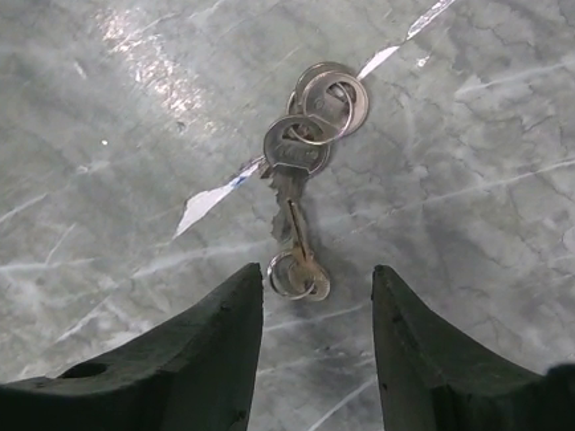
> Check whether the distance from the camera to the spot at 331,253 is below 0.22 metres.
yep
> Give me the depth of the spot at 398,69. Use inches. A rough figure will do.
6 inches
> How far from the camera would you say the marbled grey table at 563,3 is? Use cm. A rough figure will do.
14 centimetres
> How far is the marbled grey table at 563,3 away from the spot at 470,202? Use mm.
61 millimetres
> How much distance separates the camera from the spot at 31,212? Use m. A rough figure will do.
0.17 metres
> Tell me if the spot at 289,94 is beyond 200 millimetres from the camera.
nope
